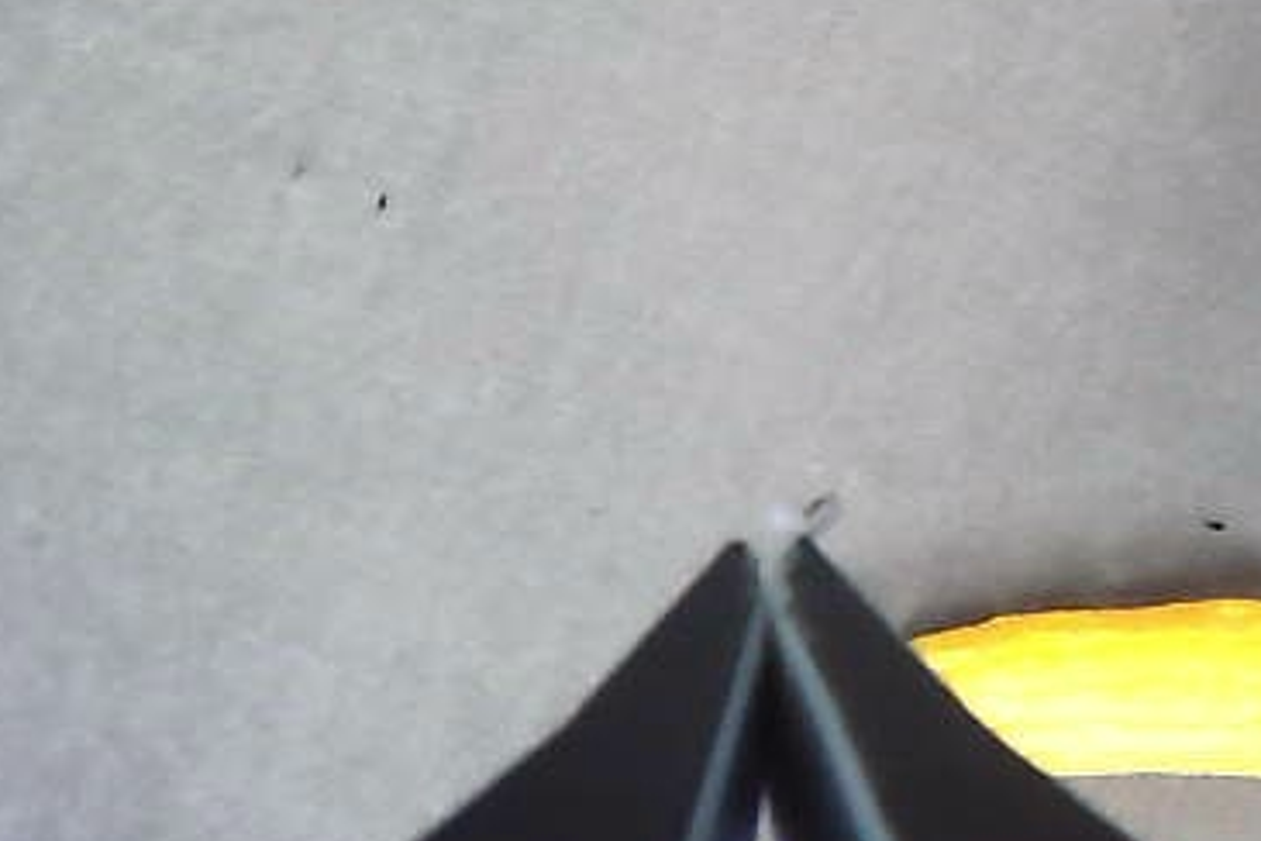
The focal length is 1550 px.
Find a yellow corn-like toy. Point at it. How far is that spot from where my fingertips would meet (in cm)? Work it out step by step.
Where the fingertips would meet: at (774, 578), depth ≈ 13.4 cm
Yellow corn-like toy: at (1217, 687), depth ≈ 38.6 cm
Ahead = object depth - fingertip depth = 38.6 - 13.4 = 25.2 cm
Right of the fingertips ≈ 11.0 cm
Down from the fingertips ≈ 7.6 cm
Straight-line distance = √(ahead² + right² + down²) = √(25.2² + 11.0² + 7.6²) = 28.5 cm
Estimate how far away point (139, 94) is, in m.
0.427
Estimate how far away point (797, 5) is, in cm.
45.3
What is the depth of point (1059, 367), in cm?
43.9
